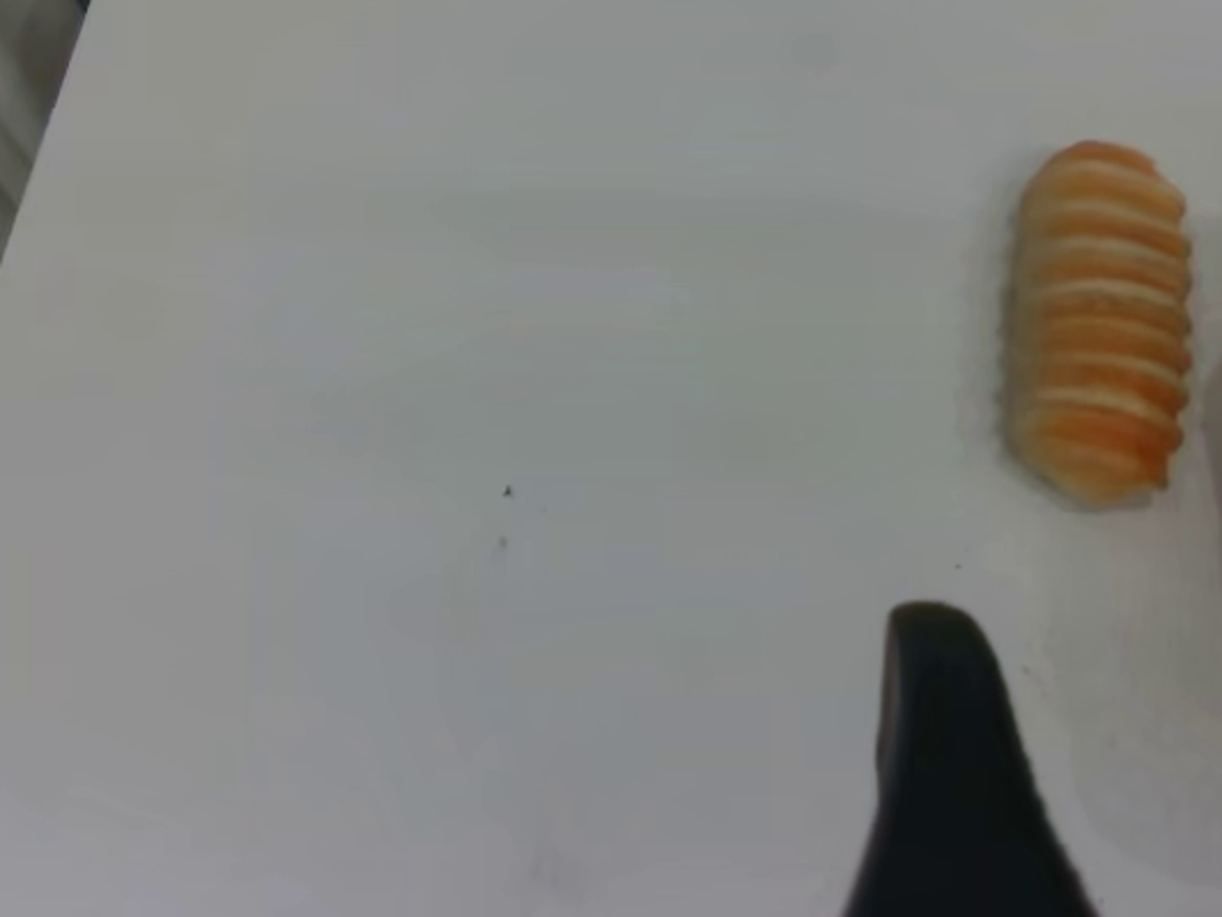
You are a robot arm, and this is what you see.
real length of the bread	0.144 m.
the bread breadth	0.066 m.
